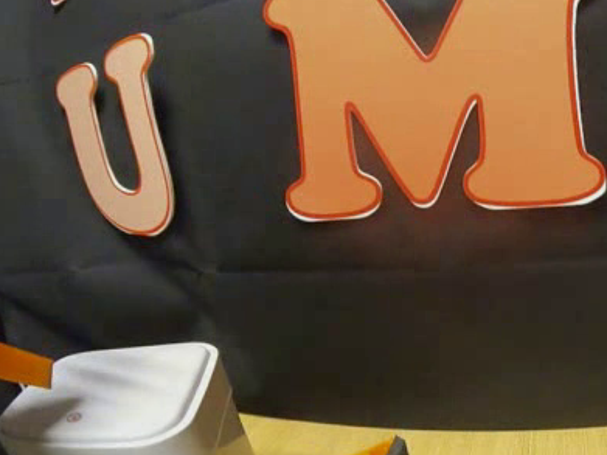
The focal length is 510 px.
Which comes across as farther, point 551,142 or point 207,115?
point 207,115

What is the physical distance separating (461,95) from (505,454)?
0.516 m

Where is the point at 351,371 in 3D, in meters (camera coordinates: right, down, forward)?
(0.057, 0.227, 0.686)

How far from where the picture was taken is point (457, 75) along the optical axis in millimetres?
521

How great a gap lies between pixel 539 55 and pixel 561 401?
0.516m

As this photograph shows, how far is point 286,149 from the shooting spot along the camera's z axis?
63.7 cm

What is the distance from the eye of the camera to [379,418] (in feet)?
2.279

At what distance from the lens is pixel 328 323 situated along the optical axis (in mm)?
674

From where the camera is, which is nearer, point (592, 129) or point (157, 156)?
point (592, 129)

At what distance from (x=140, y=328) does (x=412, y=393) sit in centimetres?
42.2

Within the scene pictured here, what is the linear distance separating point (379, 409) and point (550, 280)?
1.085ft

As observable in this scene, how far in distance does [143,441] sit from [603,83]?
59.1cm

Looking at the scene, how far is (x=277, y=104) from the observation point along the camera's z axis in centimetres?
62.7

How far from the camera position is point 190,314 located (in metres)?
0.732

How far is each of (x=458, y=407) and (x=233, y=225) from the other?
418 mm

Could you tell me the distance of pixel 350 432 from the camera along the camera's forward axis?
2.330 ft

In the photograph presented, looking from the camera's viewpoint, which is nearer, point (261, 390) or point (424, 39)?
point (424, 39)

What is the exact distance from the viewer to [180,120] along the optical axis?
0.671 meters

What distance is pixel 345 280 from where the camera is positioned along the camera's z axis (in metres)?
0.650

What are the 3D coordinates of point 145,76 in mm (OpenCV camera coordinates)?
(-231, -217, 640)

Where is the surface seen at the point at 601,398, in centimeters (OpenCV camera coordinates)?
(38.4, 27.4, 56.5)
